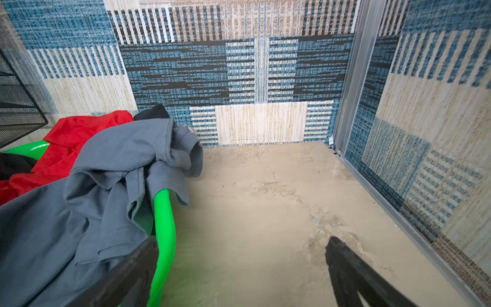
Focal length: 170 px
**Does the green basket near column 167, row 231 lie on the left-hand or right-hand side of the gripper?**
left

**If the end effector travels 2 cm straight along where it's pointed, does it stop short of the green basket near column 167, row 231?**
yes

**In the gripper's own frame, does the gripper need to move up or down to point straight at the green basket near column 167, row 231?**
down

